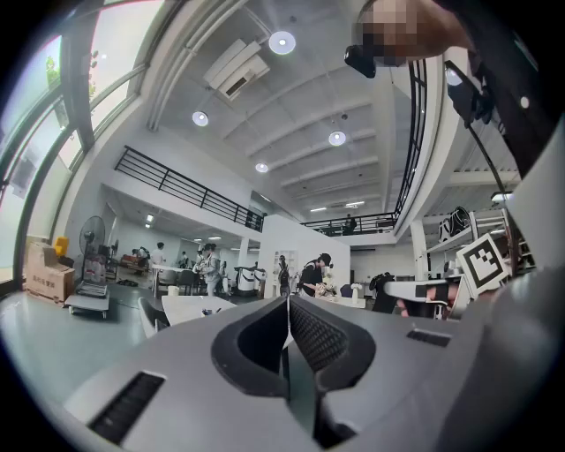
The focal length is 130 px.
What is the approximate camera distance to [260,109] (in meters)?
3.69

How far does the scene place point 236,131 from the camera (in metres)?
4.52

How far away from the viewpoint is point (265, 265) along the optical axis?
541.0cm

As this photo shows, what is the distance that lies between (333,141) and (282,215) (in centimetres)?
604.9

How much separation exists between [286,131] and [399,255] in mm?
6953

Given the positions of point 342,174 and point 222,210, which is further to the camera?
point 342,174

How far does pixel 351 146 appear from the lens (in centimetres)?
480.7

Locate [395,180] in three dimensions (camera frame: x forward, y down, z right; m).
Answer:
(5.628, -2.542, 5.810)

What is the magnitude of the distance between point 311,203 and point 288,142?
4.70 meters

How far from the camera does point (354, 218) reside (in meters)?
5.56

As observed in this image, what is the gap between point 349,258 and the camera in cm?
384.7

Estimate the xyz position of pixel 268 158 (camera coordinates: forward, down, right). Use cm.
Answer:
(598.2, -340.2, -82.0)

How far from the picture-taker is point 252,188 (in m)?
6.21

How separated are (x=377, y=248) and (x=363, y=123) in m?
5.20

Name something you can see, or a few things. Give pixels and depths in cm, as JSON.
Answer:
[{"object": "table", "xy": [190, 307], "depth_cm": 88.9}]

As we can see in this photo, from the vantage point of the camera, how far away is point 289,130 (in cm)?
431.2

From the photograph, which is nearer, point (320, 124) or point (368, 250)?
point (320, 124)

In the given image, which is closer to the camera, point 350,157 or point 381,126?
point 381,126
